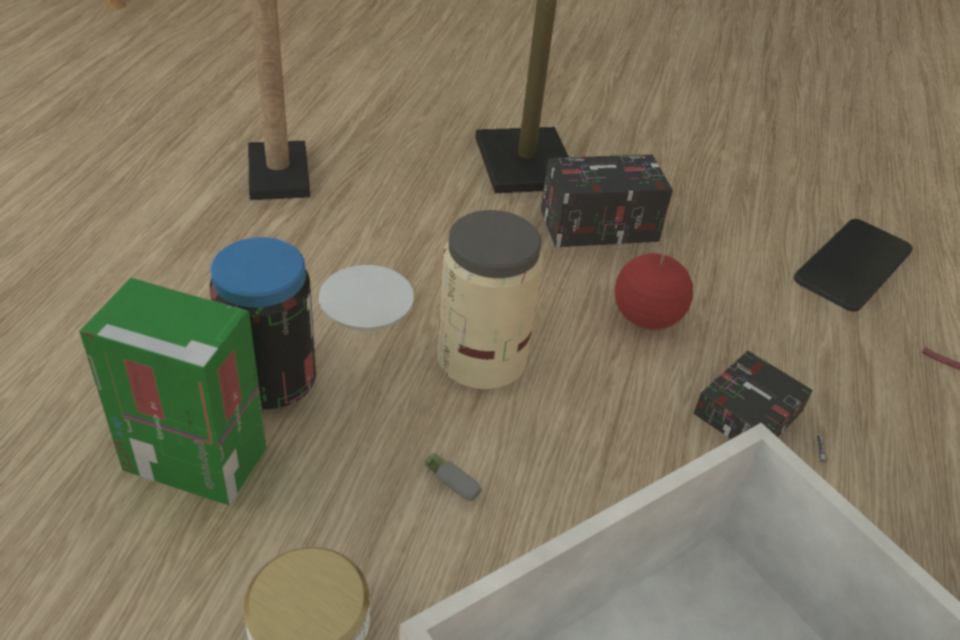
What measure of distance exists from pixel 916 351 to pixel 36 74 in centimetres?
109.0

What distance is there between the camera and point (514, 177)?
3.433ft

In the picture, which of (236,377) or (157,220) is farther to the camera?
(157,220)

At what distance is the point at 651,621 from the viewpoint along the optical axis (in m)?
0.66

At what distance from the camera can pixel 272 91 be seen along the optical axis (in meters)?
0.95

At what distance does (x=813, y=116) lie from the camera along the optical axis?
4.058ft

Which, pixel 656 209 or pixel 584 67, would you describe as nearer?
pixel 656 209

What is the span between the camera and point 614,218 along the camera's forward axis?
0.97m

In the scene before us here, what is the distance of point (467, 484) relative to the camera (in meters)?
0.73

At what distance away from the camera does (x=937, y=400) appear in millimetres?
854

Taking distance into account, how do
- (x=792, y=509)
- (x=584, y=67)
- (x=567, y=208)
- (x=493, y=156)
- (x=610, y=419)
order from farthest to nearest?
(x=584, y=67) > (x=493, y=156) > (x=567, y=208) > (x=610, y=419) > (x=792, y=509)

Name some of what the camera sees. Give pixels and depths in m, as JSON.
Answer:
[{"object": "phone", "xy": [853, 264], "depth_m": 0.986}]

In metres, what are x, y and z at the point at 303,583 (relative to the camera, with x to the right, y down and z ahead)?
(-0.122, 0.182, 0.626)

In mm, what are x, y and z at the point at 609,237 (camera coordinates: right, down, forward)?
(140, -89, 984)

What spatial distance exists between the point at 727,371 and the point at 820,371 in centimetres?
11.6

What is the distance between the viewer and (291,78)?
1203 mm

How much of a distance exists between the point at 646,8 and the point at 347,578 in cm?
112.6

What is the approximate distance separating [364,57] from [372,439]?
68.2 cm
